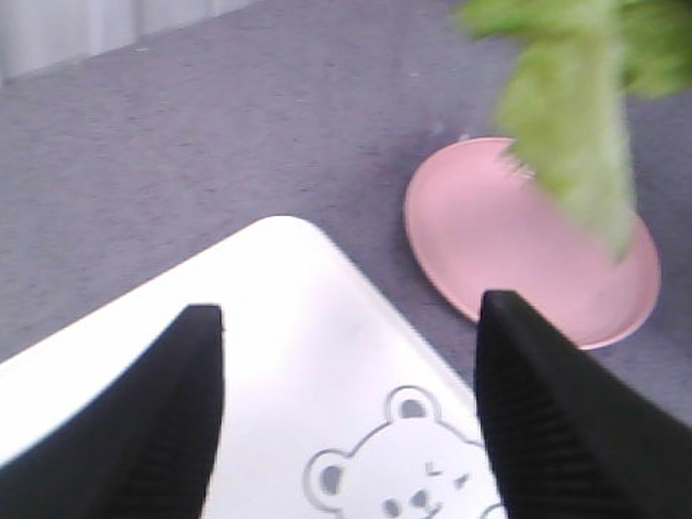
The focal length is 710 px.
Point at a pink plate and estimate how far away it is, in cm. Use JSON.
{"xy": [484, 229], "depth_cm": 57.6}
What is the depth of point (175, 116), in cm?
61.4
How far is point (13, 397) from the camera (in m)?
0.43
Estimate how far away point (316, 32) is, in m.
0.72
